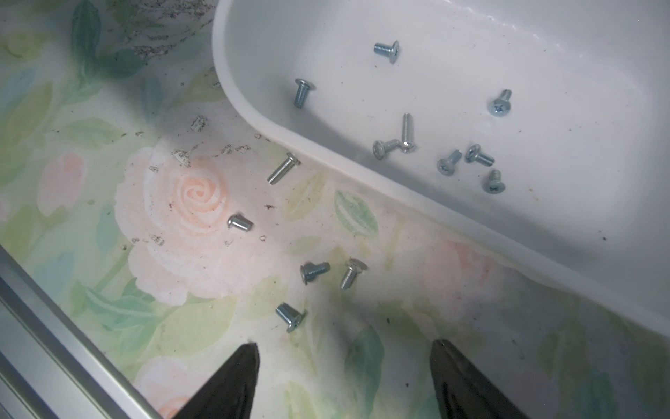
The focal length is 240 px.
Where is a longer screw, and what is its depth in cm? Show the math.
Location: (291, 316)
Opposite edges: (275, 310), (299, 324)
Size in the image = √((299 - 275)² + (324 - 310)²) = 28 px
Physical size ≈ 1.7 cm
Depth = focal length × physical size / size in the image = 240 × 1.7 / 28 = 14.6 cm
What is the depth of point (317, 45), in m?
0.17
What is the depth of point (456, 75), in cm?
16.1
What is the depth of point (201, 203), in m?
0.16
